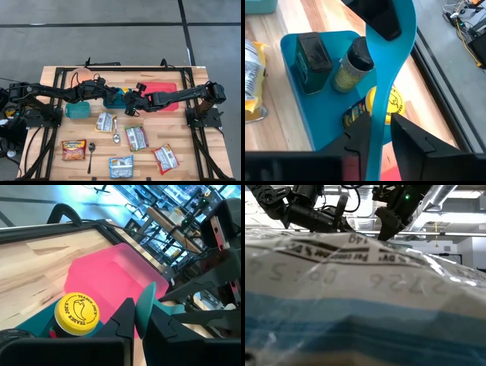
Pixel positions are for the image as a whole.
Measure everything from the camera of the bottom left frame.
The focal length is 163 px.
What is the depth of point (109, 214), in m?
3.303
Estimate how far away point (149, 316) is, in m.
0.078
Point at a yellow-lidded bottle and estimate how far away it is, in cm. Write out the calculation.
Position in the image: (77, 310)
Opposite edges: (61, 298), (93, 329)
Apparent span = √((93 − 61)² + (329 − 298)²) = 45 px
Real span ≈ 4.8 cm
Depth = focal length × real span ÷ apparent span = 163 × 4.8 ÷ 45 = 17.4 cm
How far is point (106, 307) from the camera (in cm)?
29.0
